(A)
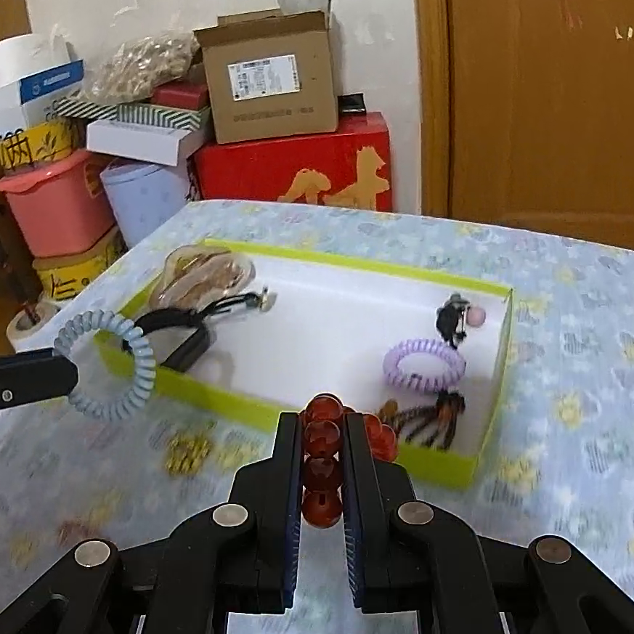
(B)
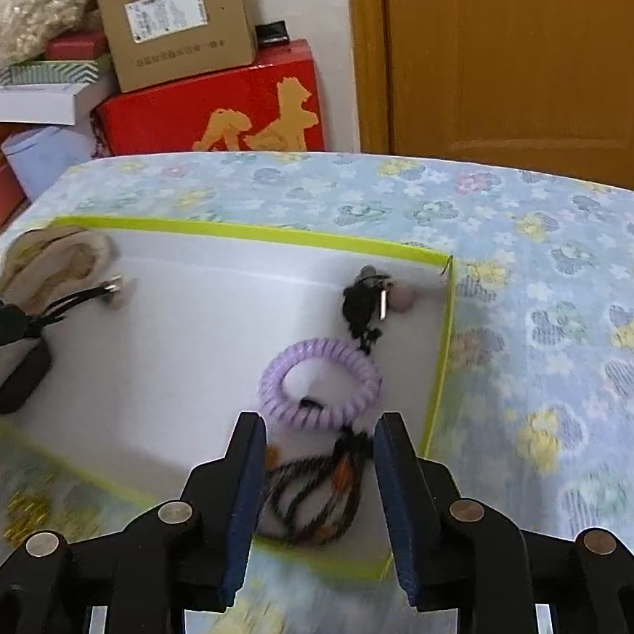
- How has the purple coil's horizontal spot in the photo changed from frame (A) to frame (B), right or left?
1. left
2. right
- 1
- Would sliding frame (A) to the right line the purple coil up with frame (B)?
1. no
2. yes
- 1
